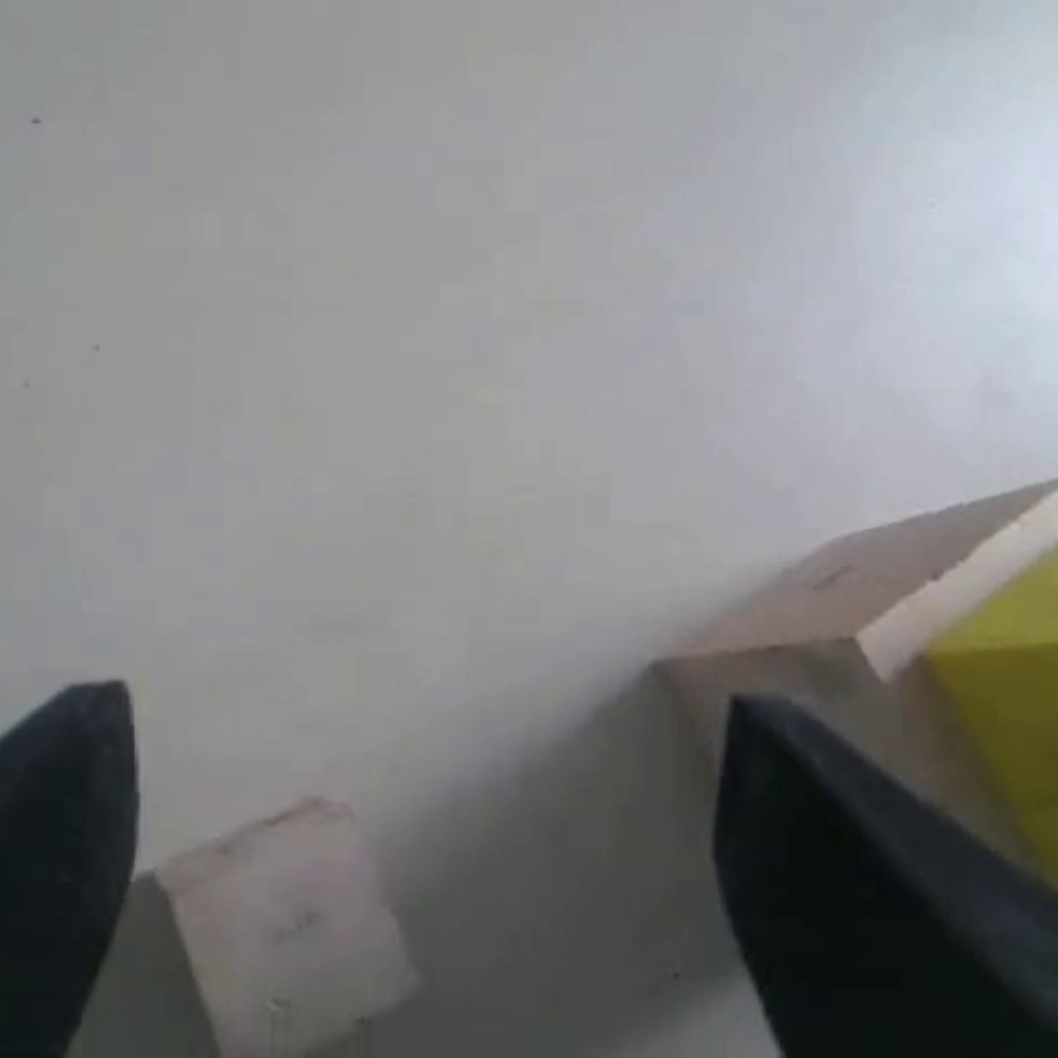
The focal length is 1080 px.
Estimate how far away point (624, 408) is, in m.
0.307
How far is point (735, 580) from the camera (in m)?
0.305
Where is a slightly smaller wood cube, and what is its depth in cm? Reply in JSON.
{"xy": [289, 931], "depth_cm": 21.2}
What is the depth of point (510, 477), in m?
0.292
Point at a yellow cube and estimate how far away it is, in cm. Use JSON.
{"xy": [1039, 666], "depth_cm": 19.7}
